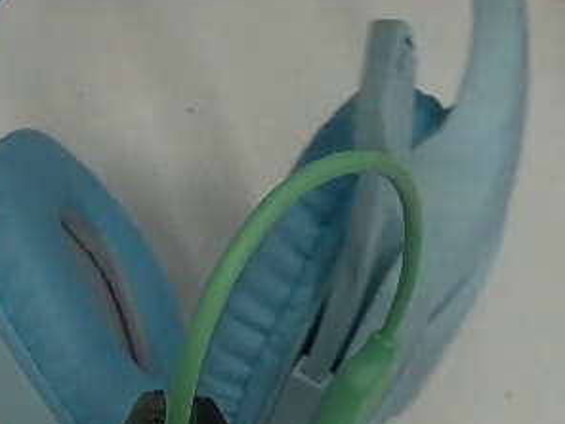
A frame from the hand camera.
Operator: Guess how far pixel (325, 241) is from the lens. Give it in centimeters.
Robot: It's about 17.9 cm away.
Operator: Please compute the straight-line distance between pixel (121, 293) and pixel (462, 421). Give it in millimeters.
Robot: About 225 mm.
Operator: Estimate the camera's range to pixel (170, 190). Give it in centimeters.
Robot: Somewhere near 38.5 cm.
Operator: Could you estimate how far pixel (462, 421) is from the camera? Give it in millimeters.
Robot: Around 388 mm.
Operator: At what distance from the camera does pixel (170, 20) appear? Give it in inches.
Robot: 16.1 in.
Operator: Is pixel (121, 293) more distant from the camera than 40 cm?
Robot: nope
